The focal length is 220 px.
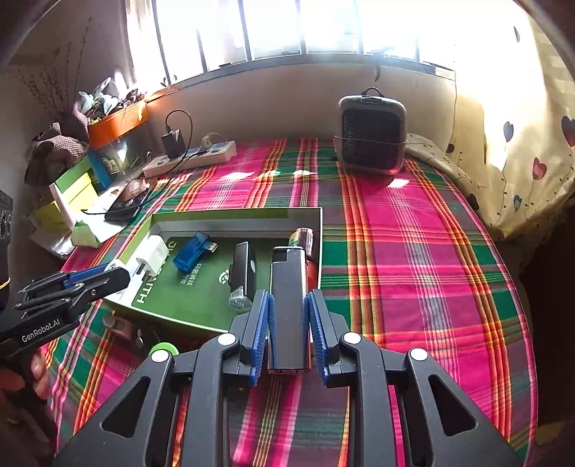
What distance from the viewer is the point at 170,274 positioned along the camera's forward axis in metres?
0.238

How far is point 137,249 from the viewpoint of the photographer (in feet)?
0.824

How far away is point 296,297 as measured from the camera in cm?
12.1

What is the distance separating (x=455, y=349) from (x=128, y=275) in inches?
11.47

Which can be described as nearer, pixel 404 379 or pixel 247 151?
pixel 404 379

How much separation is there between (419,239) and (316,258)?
0.141 meters

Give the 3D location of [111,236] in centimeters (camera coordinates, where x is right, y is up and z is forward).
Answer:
(-30.5, 0.9, 29.9)

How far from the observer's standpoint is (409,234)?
24.2 cm

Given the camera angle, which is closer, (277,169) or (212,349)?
(212,349)

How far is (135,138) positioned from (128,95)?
15.2 centimetres

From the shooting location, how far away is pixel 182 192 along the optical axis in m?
0.375

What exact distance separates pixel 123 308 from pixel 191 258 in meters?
0.099

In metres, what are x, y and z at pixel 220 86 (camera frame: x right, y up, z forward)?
(-0.176, 0.419, 0.473)

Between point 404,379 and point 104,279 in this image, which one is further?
point 104,279

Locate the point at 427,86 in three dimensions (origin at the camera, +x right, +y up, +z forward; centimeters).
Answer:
(34.3, 37.3, 35.1)

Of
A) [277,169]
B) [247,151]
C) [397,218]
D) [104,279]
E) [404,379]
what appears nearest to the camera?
[404,379]

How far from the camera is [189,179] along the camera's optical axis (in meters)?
0.422

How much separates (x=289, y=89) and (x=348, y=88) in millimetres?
144

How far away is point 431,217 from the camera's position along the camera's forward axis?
25.9 cm

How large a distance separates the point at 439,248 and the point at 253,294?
21.9 cm

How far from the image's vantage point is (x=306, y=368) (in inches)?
3.87

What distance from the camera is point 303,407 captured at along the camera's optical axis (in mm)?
131

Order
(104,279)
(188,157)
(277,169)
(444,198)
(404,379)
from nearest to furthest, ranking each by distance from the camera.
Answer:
(404,379), (104,279), (444,198), (277,169), (188,157)
